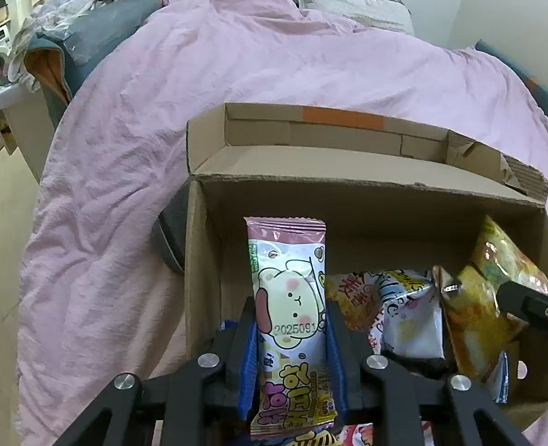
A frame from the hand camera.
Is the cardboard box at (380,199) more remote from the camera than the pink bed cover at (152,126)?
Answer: nope
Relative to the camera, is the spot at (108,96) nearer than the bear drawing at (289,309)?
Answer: nope
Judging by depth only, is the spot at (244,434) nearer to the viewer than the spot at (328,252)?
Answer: yep
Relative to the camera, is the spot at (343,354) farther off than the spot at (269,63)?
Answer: nope
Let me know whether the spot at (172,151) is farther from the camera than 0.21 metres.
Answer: yep
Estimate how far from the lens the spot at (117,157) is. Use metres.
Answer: about 0.299 metres
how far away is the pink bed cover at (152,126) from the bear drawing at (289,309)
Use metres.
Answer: about 0.327 metres
